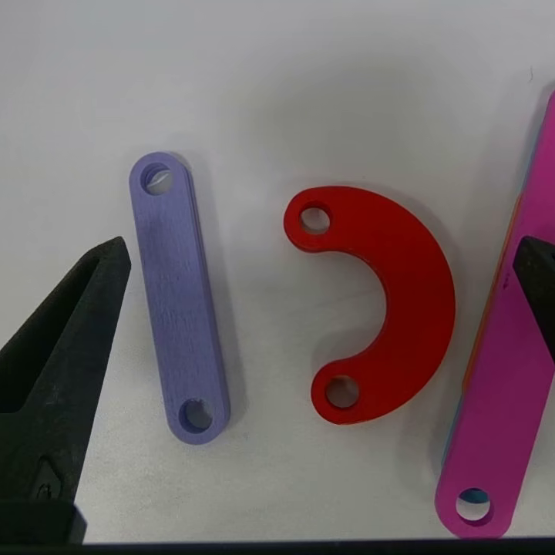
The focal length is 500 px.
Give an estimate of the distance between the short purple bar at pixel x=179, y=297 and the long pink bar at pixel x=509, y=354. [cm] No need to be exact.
10cm
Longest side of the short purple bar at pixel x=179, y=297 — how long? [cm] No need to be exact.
9cm
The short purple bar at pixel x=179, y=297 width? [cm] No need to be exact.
2cm
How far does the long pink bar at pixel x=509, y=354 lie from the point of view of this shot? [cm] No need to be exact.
14cm
